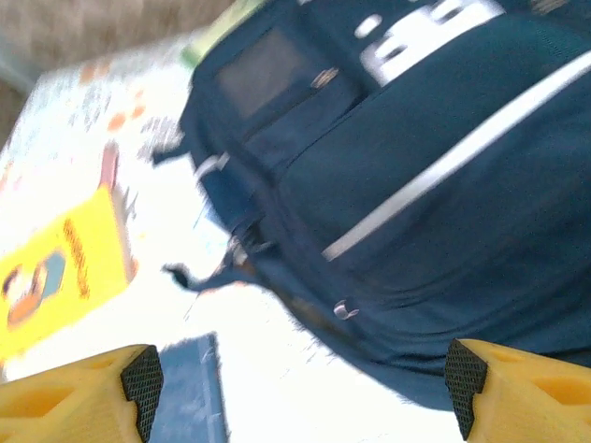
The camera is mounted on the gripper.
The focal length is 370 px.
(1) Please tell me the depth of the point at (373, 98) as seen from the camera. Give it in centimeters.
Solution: 29.0
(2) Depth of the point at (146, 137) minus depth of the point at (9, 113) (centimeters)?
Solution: -21.6
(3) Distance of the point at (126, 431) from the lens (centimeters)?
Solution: 7.5
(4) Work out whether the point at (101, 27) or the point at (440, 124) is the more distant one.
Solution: point at (101, 27)
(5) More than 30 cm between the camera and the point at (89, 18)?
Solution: yes
